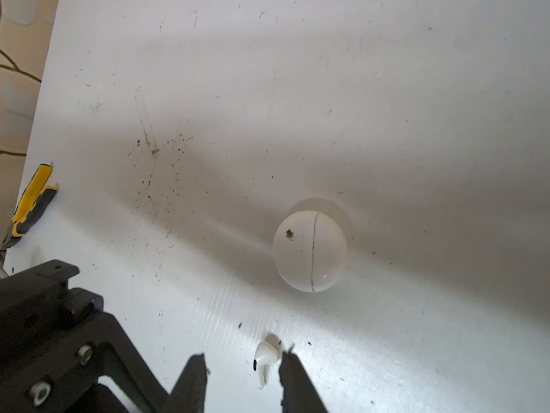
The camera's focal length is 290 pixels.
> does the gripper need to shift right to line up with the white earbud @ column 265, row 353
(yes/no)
Yes.
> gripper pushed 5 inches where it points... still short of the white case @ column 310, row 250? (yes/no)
No.
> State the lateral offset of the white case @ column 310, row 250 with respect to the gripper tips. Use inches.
In the left-right direction, the white case @ column 310, row 250 is displaced from the claw by 1.8 inches to the right.
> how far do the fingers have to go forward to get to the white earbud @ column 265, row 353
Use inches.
To be level with the white earbud @ column 265, row 353, the gripper must still advance 3.1 inches.
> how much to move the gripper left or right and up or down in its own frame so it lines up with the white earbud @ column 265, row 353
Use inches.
Aligning the claw with the white earbud @ column 265, row 353 in the gripper's frame takes 0.7 inches to the right and 3.6 inches down.
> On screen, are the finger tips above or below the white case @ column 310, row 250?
In the shot, the finger tips are below the white case @ column 310, row 250.
